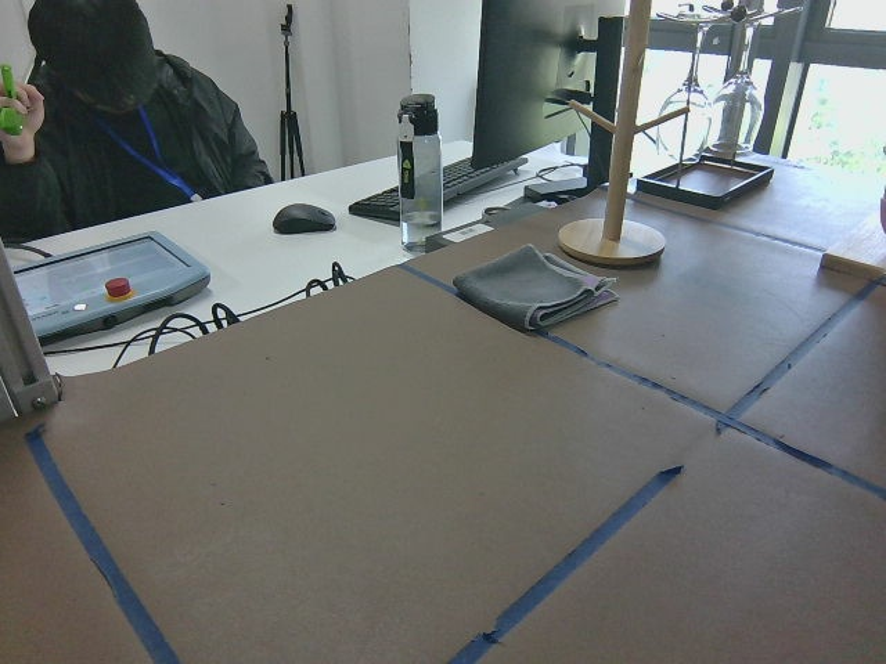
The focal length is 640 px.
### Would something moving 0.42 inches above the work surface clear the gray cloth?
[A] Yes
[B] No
B

